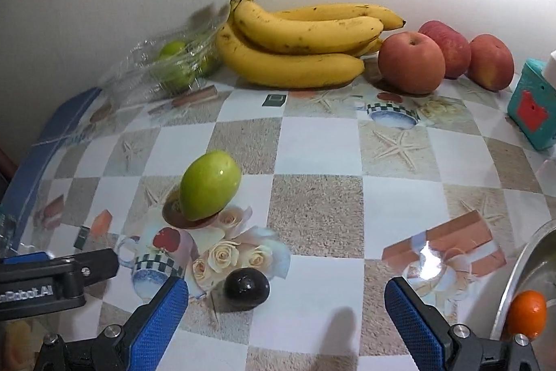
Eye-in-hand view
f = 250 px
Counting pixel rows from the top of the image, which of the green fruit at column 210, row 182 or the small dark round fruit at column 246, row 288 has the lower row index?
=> The green fruit
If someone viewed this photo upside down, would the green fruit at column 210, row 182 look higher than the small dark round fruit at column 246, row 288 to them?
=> No
